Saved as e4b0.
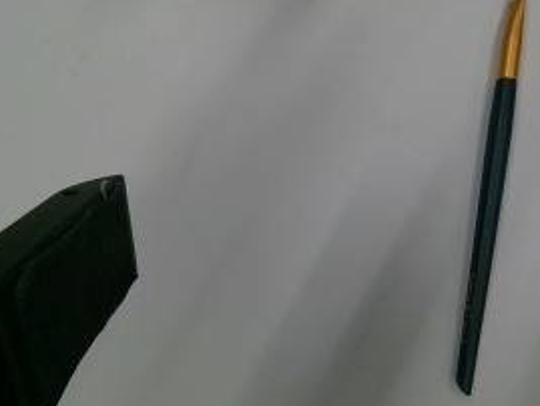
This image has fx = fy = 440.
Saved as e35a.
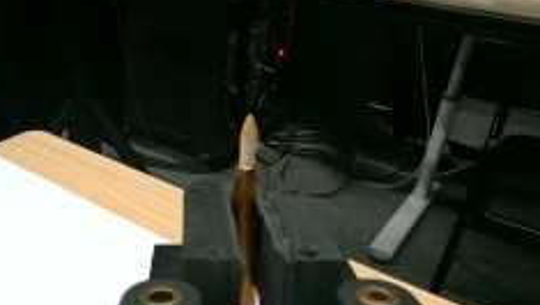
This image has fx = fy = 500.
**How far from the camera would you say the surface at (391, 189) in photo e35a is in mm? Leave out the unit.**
1871

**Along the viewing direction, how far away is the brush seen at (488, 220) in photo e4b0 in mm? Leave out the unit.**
146

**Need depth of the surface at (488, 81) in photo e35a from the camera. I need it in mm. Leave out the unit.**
1523

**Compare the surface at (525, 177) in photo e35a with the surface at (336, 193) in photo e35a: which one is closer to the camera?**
surface at (525, 177) in photo e35a

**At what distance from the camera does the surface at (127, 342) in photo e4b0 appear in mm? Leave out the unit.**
167

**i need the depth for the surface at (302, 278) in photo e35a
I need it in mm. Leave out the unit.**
76

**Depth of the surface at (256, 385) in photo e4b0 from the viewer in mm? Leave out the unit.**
155

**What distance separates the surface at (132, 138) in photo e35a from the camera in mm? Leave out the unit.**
1875

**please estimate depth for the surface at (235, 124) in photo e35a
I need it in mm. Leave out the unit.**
1866

